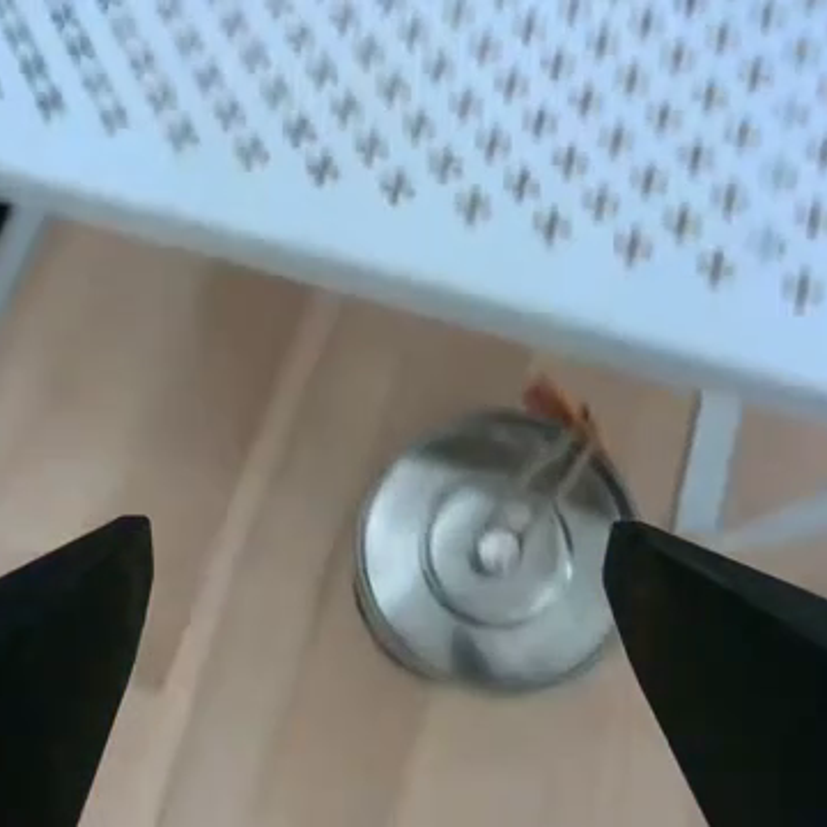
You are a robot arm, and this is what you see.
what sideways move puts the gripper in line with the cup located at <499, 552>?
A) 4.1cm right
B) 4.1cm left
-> A)
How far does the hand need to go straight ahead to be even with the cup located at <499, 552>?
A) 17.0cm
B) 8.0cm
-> B)
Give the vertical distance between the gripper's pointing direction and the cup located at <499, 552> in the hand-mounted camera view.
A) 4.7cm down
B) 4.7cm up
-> A)
